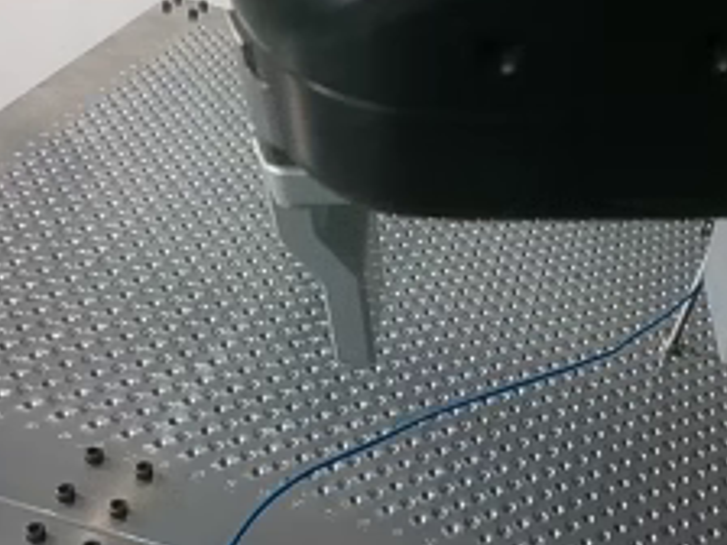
Query: Tell me the distance from the camera to the surface at <30, 355>.
(A) 229.2 cm
(B) 64.1 cm
(C) 121.3 cm
(D) 433.4 cm
Result: (B) 64.1 cm
Query: Check which of the surface at <404, 377> and the surface at <472, 530> is farther from the camera.
(A) the surface at <404, 377>
(B) the surface at <472, 530>
Result: (A) the surface at <404, 377>
Query: Please identify which of the surface at <105, 115> and the surface at <676, 410> is nearest the camera.
(A) the surface at <105, 115>
(B) the surface at <676, 410>
Result: (B) the surface at <676, 410>
Query: How far away does the surface at <381, 407> sit from the point where this was shot?
(A) 36.2 cm
(B) 64.8 cm
Result: (B) 64.8 cm
Query: Please give distance of the surface at <404, 377> from the surface at <381, 407>.
(A) 32.1 cm
(B) 15.5 cm
(C) 7.5 cm
(D) 3.6 cm
Result: (D) 3.6 cm
Query: How far from the camera would you say the surface at <254, 176> is?
(A) 40.1 cm
(B) 86.3 cm
Result: (B) 86.3 cm
Query: what is distance between the surface at <105, 115> and the surface at <676, 410>
(A) 112.1 cm
(B) 462.1 cm
(C) 227.6 cm
(D) 55.2 cm
Result: (D) 55.2 cm
